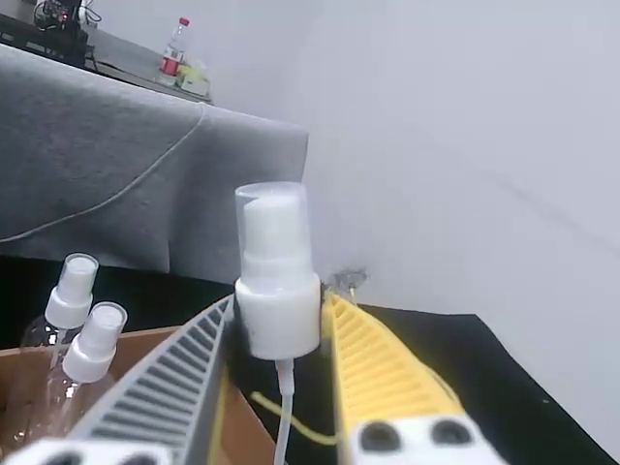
Measured from the camera, the point at (450, 100) is 107.3 cm away.
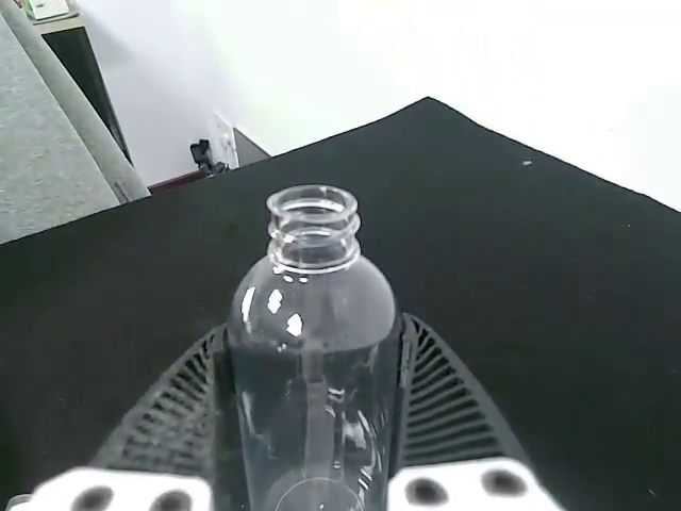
Measured from the camera, the point at (640, 488) is 21.8 cm away.
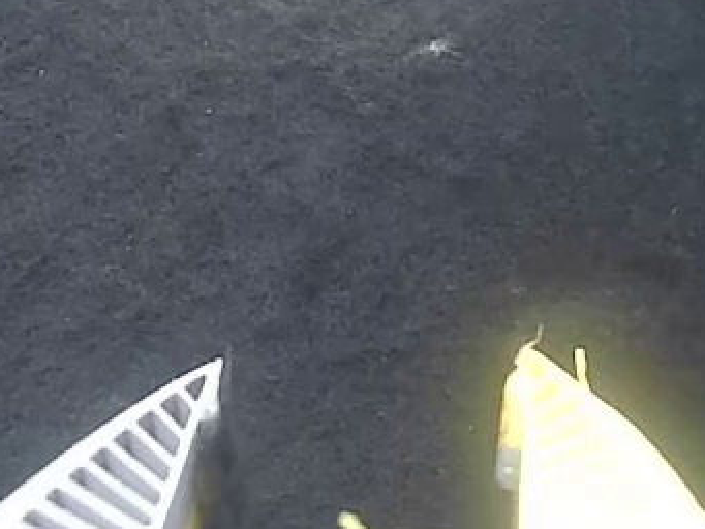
Measured from the camera, the point at (493, 321) is 23.3 cm away.
